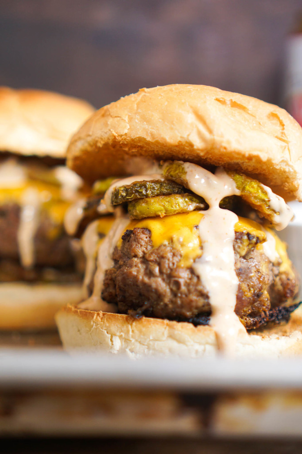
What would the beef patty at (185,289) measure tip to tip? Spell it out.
Nine centimetres
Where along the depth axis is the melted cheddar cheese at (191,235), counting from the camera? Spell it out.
Twenty-one centimetres
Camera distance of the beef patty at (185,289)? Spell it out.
Twenty-one centimetres
